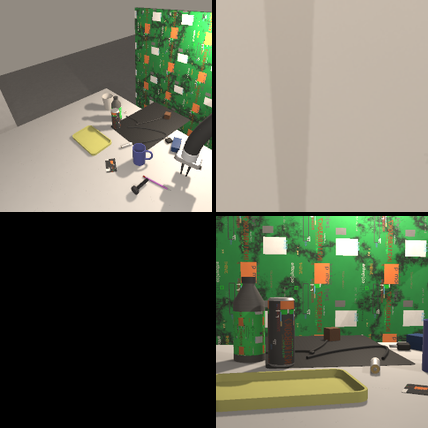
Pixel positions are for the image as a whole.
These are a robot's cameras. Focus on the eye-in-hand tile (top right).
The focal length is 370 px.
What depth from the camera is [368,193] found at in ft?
0.34

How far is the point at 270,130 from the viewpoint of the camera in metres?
0.09

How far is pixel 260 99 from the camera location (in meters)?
0.09

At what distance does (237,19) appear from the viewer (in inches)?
3.49
